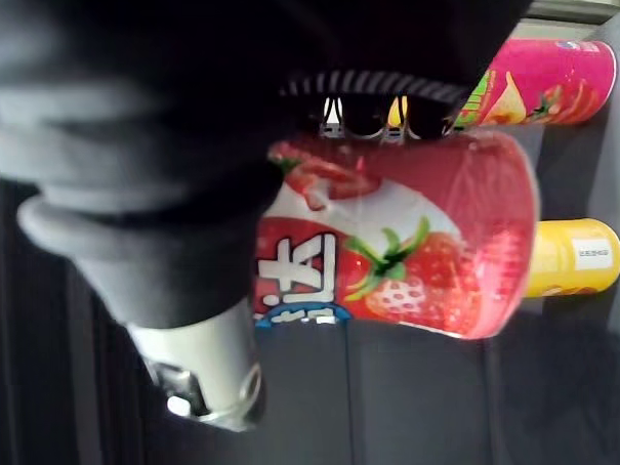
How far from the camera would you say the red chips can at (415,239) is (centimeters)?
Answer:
8 centimeters
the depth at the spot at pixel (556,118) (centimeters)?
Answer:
31 centimeters
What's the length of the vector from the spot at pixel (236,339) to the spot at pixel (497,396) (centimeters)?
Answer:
52 centimeters
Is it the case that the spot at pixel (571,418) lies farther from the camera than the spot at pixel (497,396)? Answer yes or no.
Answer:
no
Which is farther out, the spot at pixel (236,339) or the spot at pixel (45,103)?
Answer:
the spot at pixel (236,339)
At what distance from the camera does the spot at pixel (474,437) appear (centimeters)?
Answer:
46 centimeters
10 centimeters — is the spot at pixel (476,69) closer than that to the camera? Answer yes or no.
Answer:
yes
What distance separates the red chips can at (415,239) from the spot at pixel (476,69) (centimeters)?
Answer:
4 centimeters
